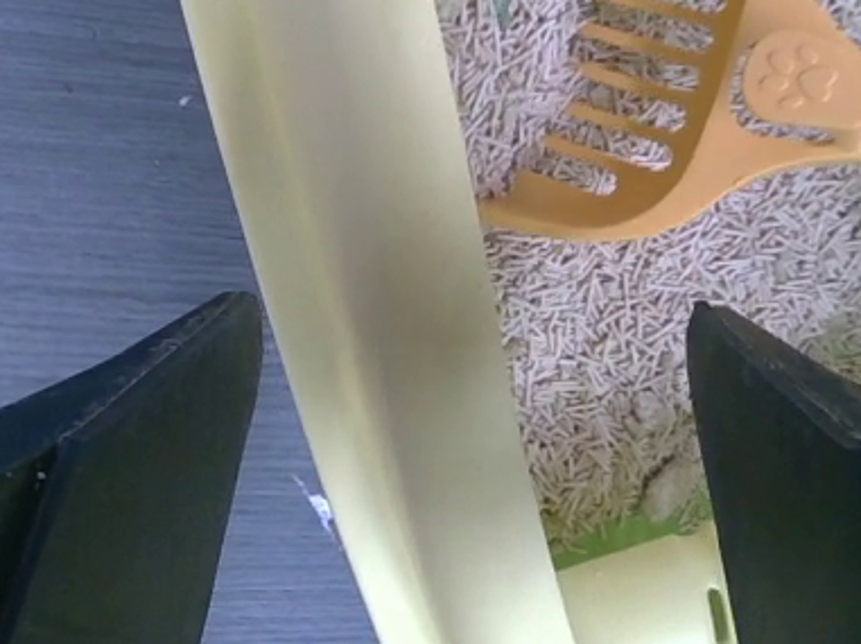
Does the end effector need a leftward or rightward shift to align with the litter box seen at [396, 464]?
left

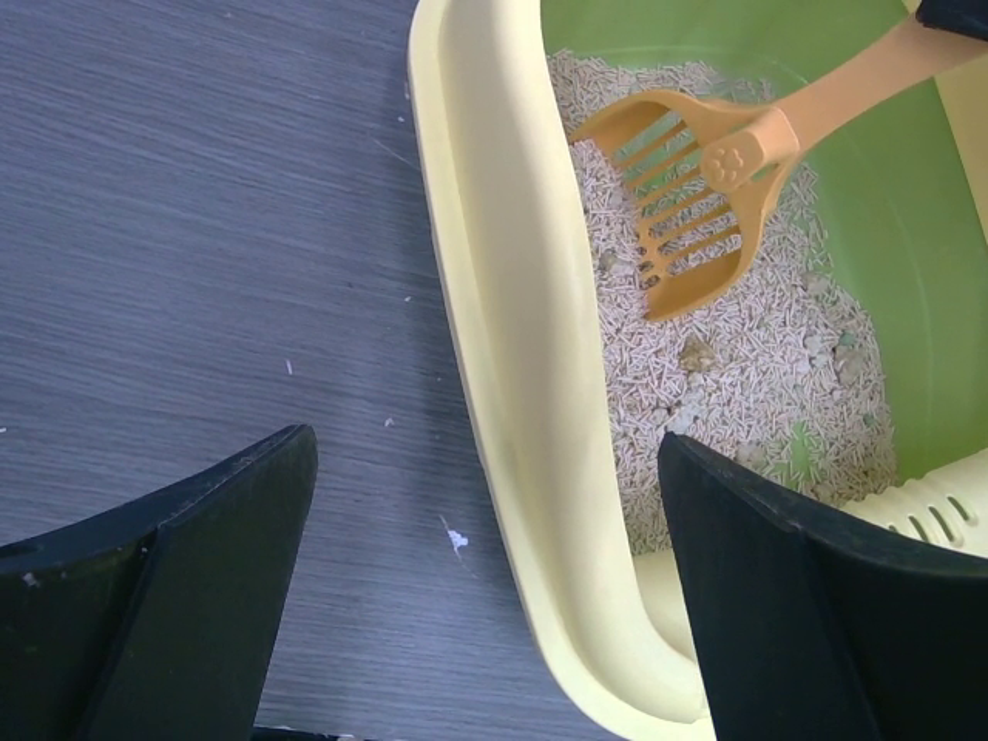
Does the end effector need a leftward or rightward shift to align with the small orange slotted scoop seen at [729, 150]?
right

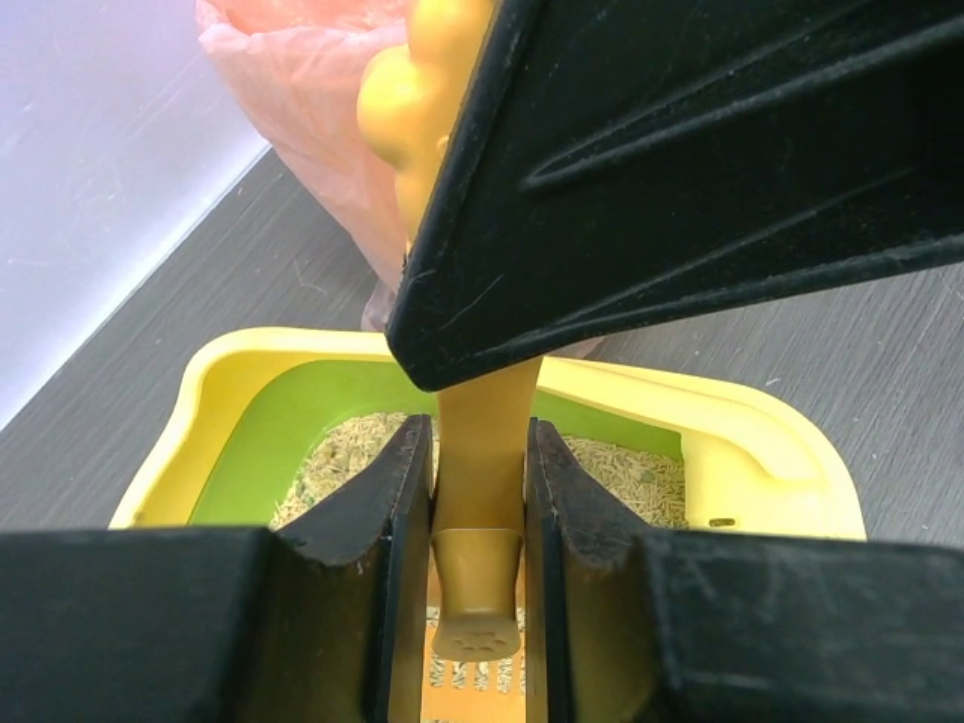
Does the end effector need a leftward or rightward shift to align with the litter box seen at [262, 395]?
left

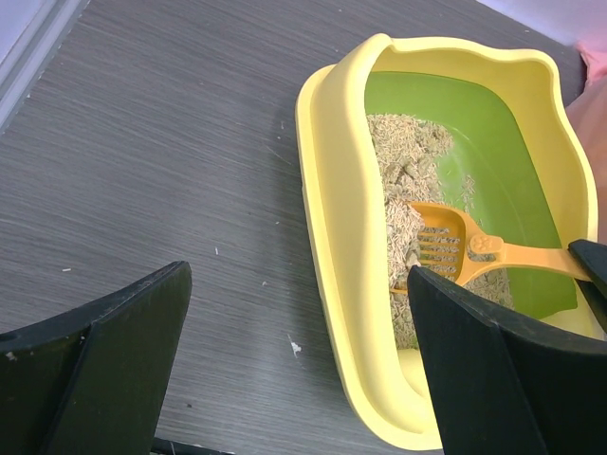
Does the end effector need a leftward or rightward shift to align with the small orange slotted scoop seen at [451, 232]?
right

